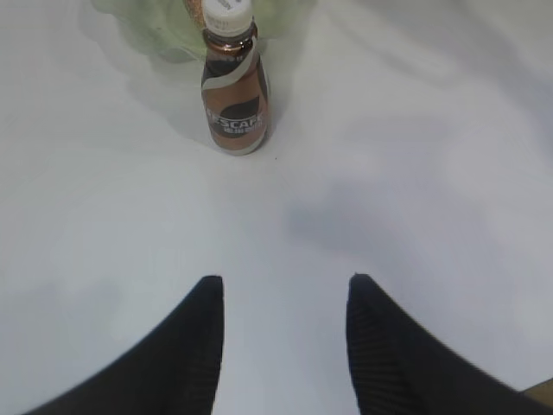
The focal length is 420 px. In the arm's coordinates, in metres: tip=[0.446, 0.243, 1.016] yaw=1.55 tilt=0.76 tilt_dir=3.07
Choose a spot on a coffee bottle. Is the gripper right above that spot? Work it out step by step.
Coffee bottle: at (233, 86)
Where the gripper would land: (267, 348)
Offset right in the picture ~ -0.030 m
Offset up in the picture ~ 0.176 m
Picture right, in the arm's axes = (cos(yaw), sin(yaw)) = (cos(1.55), sin(1.55)) = (0.021, 1.000)
Picture up, in the arm's axes = (-sin(yaw), cos(yaw)) = (-1.000, 0.021)
Move = offset right * picture right + offset up * picture up = -0.030 * (0.021, 1.000) + 0.176 * (-1.000, 0.021) = (-0.177, -0.026) m
Goal = tip + move = (0.446, 0.243) + (-0.177, -0.026) = (0.269, 0.217) m
Distance to move = sqrt((-0.177)**2 + (-0.026)**2) = 0.179 m
Lined up (within 0.02 m)? 0.179 >= 0.02, so no
